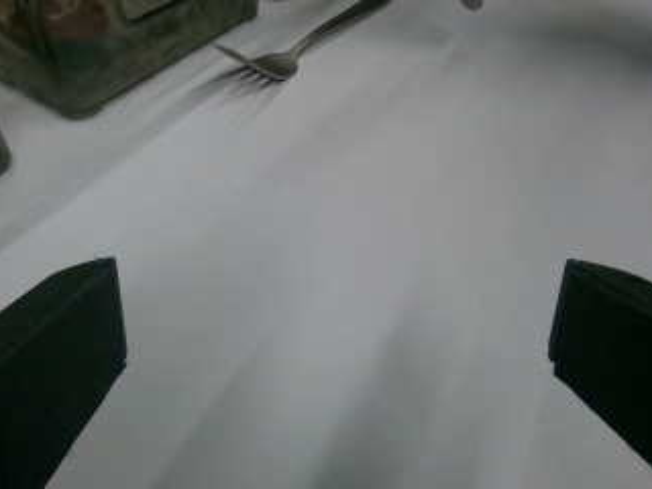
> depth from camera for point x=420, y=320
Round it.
16 centimetres
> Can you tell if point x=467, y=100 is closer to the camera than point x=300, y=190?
No
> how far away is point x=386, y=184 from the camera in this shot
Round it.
20 centimetres
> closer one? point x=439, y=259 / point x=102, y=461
Point x=102, y=461
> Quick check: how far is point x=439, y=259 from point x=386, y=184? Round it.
4 centimetres
